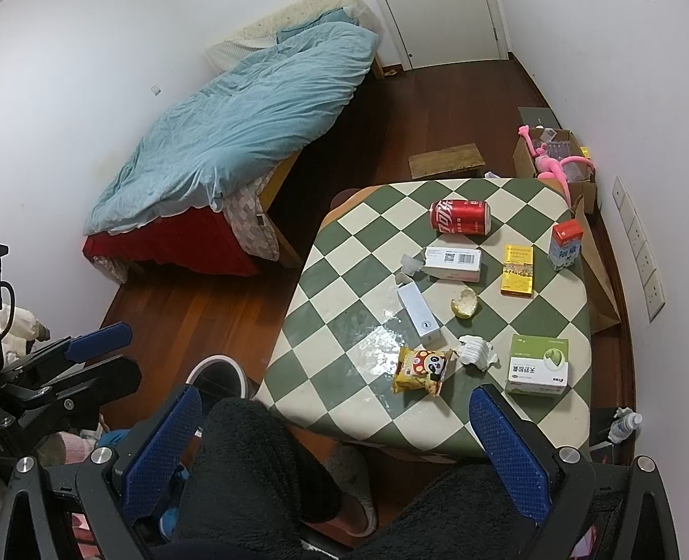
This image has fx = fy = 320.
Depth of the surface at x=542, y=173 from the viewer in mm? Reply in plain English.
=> I'd say 911 mm.
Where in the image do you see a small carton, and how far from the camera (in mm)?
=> x=566, y=244, 429 mm
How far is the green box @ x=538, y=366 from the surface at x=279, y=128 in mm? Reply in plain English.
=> Looks like 1061 mm.
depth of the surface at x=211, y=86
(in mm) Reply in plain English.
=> About 2089 mm.
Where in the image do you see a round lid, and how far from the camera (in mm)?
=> I can't tell, because I don't see any round lid.
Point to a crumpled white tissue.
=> x=477, y=352
